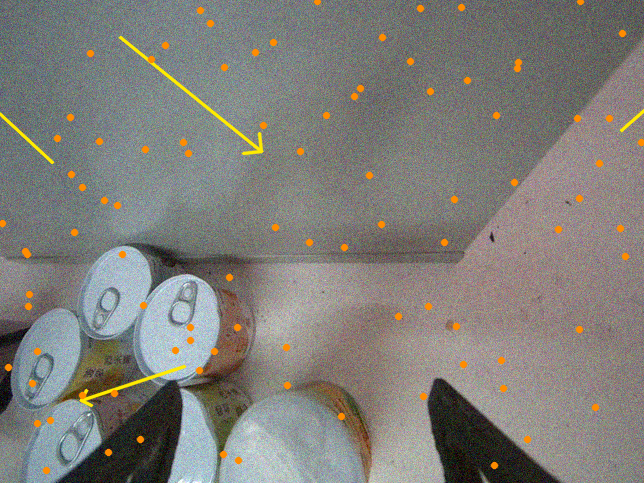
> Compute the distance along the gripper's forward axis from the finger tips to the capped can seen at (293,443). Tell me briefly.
I'd say 0.017 metres.
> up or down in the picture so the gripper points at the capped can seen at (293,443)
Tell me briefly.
It's down.
